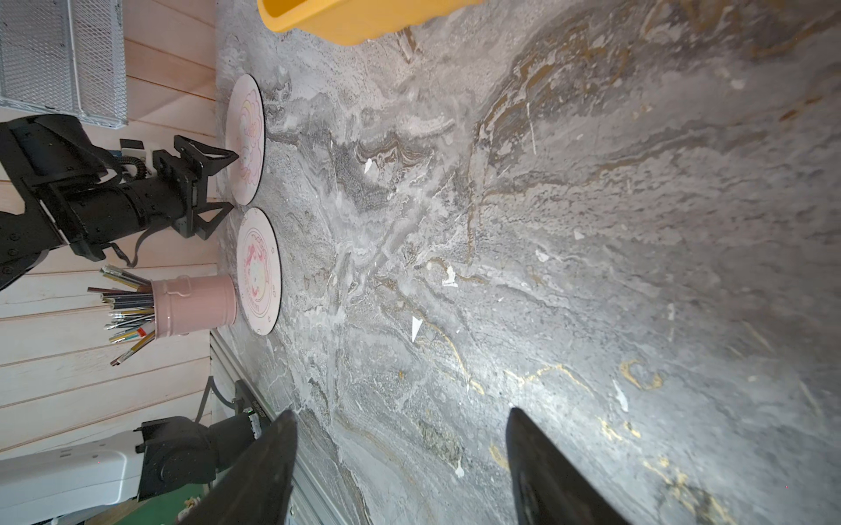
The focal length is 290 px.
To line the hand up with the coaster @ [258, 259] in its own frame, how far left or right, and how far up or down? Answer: Left by 22.7 cm / down by 11.2 cm
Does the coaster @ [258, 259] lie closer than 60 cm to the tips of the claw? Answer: Yes
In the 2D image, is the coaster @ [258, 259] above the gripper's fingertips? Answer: Yes
